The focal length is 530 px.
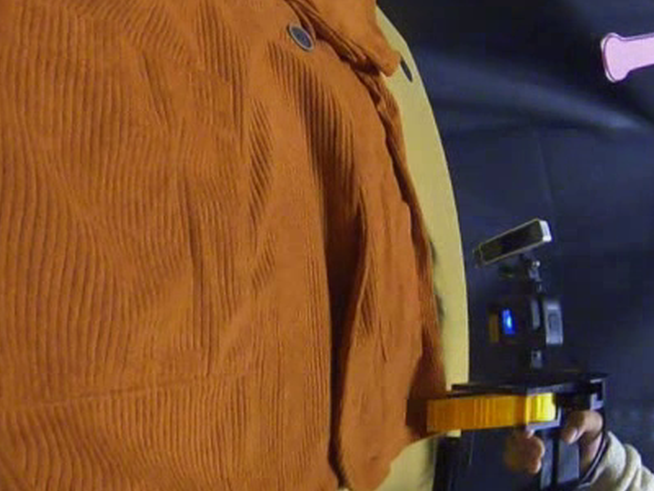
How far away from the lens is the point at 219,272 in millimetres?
181

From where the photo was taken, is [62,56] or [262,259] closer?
[62,56]

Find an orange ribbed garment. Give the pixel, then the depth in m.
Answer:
[111, 229], 0.137 m

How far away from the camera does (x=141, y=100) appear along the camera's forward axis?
0.532 feet

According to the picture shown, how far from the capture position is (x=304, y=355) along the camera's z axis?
241mm

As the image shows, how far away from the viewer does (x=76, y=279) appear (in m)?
0.12

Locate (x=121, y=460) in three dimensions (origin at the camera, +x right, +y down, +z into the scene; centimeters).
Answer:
(-5.4, 6.7, 12.3)

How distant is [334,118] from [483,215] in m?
0.78

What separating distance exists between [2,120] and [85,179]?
0.100ft

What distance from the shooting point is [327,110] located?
11.91 inches

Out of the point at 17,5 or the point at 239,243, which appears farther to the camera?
the point at 239,243

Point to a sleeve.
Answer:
[378,311]

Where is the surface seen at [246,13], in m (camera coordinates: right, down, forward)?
(-0.027, -0.138, 0.253)

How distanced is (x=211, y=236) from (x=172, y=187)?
0.03 m

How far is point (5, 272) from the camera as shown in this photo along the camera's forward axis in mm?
103

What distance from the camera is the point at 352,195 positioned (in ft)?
1.01

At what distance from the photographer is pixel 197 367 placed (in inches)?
6.41

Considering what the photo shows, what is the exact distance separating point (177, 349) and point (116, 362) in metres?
0.03
